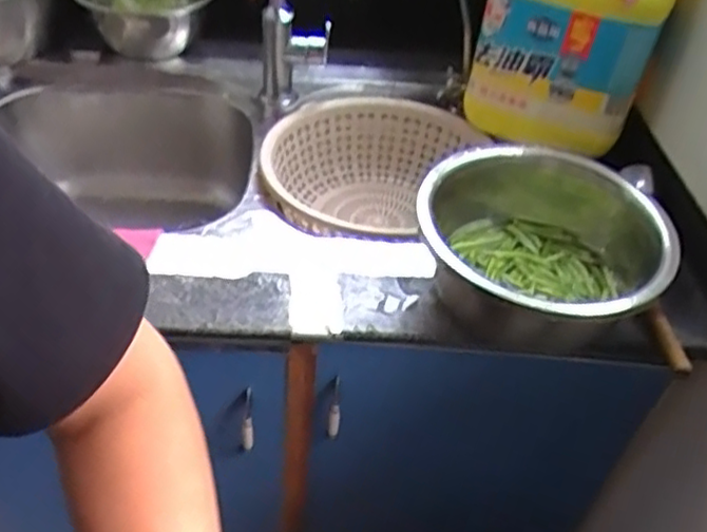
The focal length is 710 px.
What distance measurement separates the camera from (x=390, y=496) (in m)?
0.927

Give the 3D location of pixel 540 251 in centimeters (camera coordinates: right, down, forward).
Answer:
(19.1, -1.5, 72.1)

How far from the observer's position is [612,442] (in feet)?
2.598

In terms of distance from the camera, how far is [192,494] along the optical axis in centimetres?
37.3

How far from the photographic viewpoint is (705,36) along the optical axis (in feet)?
1.754

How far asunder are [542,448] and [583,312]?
31.5cm

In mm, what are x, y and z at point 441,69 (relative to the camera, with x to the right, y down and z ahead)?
(118, -263, 944)

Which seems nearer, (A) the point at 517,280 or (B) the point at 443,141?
(A) the point at 517,280

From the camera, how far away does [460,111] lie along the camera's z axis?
35.92 inches

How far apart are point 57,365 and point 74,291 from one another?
1.21 inches

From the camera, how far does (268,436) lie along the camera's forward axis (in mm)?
786

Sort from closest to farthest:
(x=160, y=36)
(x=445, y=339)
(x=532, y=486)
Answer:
(x=445, y=339), (x=532, y=486), (x=160, y=36)

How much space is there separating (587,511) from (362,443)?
28.3 cm

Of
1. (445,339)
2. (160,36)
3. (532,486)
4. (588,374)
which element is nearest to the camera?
(445,339)

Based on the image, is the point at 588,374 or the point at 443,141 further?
the point at 443,141

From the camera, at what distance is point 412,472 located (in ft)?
2.962

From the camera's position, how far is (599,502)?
0.836m

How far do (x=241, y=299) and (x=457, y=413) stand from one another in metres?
0.311

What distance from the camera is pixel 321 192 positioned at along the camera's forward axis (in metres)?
0.952

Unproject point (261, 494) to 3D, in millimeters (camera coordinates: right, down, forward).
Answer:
(-110, 272, 842)

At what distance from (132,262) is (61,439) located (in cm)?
9.9

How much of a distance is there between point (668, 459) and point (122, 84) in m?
0.845

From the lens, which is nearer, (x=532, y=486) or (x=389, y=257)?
(x=389, y=257)
